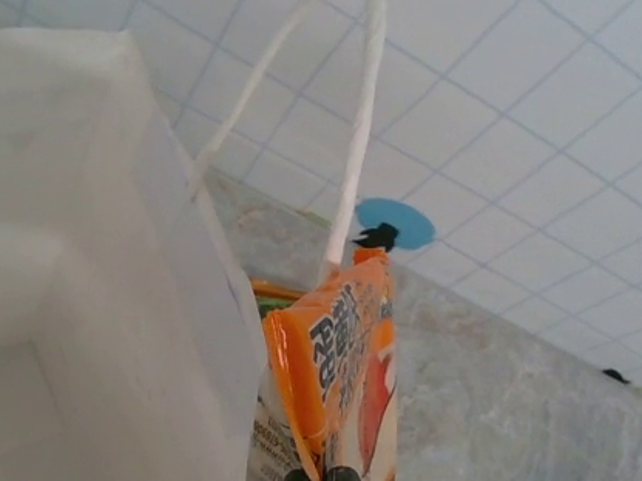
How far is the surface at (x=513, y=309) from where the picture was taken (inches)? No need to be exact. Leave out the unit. 28
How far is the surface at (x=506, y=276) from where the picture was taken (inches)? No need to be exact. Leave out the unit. 26
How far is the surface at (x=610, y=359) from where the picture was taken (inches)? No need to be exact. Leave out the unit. 29
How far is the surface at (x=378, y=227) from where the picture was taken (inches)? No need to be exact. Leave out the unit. 25
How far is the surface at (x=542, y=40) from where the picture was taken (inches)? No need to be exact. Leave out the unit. 18
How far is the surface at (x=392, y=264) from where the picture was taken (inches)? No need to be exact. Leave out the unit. 25
